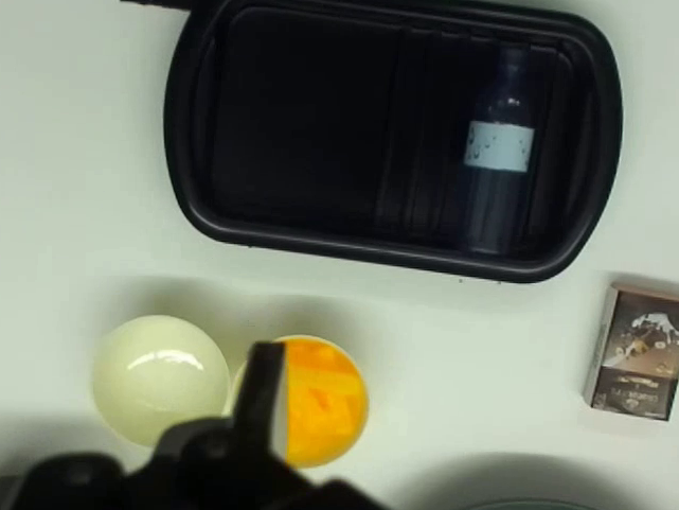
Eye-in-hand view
[INFO] the small box at (642, 353) z distance from camera (mm): 470
[INFO] distance from camera to the white bowl at (324, 399) (mm): 467
[INFO] depth to the black tray at (298, 124) (mm): 468
[INFO] the spot at pixel (18, 162) distance from lens (mm): 483
[INFO] the empty cream-white bowl at (160, 377) distance to camera (mm): 483
[INFO] the spot at pixel (10, 292) z distance from camera (mm): 494
[INFO] the spot at pixel (272, 182) depth estimate (mm): 475
